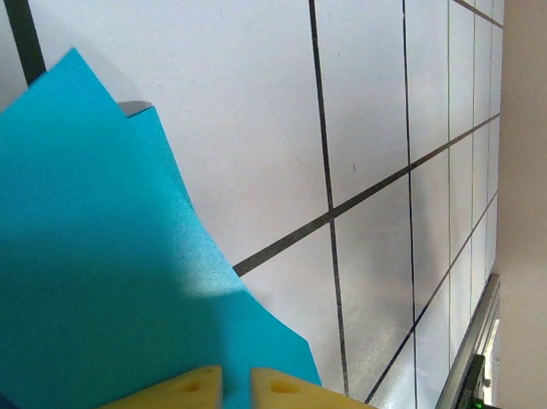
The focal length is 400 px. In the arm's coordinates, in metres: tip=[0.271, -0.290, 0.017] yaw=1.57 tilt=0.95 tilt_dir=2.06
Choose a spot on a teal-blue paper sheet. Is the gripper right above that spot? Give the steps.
Teal-blue paper sheet: pixel (79, 260)
Going straight down, the gripper lands at: (222, 382)
Error right in the image ≈ -0.033 m
Error up in the image ≈ 0.032 m
Image right, in the arm's axes = (cos(yaw), sin(yaw)) = (cos(1.57), sin(1.57)) = (0.001, 1.000)
Image up, in the arm's axes = (-sin(yaw), cos(yaw)) = (-1.000, 0.001)
Move = error right · image right + error up · image up = -0.033 · (0.001, 1.000) + 0.032 · (-1.000, 0.001) = (-0.032, -0.033) m
Goal = tip + move = (0.271, -0.290) + (-0.032, -0.033) = (0.239, -0.323) m
Distance to move = √((-0.032)² + (-0.033)²) = 0.046 m
Lined up (within 0.02 m)? 0.046 ≥ 0.02, so no
